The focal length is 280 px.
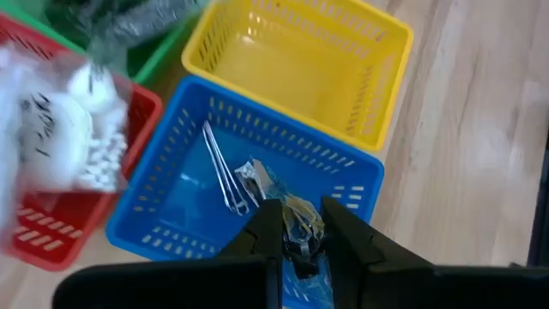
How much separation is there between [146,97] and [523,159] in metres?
0.378

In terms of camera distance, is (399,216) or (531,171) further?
(531,171)

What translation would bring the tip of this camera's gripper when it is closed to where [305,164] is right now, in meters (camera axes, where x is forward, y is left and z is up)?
(0.129, -0.015, 0.013)

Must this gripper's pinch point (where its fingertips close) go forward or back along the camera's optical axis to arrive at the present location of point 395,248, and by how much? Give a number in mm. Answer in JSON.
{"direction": "back", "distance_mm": 44}

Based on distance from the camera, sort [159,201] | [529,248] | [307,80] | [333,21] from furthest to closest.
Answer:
[529,248] → [307,80] → [333,21] → [159,201]

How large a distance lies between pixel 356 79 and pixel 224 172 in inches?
5.99

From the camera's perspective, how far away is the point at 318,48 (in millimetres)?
260

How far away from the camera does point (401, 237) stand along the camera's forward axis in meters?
0.256

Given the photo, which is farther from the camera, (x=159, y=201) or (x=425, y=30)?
(x=425, y=30)

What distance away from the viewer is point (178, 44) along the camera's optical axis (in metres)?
0.191

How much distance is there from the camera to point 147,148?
0.165 metres

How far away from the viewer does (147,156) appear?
0.540 feet

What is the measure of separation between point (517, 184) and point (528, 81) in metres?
0.126

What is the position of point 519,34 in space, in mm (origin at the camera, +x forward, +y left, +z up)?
(327, -289, 146)

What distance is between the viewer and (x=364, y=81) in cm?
25.7

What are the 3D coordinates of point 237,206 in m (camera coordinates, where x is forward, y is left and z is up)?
(0.224, 0.032, -0.040)

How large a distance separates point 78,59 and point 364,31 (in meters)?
0.209

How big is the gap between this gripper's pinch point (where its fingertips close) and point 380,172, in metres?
0.107

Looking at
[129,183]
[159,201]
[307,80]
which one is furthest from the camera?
[307,80]

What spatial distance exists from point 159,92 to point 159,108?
0.068 meters

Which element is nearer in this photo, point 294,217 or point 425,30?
point 294,217

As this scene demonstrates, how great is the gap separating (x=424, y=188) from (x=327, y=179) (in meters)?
0.103

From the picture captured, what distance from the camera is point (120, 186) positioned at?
0.506 ft

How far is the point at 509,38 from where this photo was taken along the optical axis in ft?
1.060

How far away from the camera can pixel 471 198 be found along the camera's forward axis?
0.919ft

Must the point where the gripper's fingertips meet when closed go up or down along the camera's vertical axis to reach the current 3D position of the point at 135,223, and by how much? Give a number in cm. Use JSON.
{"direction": "down", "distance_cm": 2.3}

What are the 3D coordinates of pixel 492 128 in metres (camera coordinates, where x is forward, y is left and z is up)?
(0.299, -0.235, 0.031)
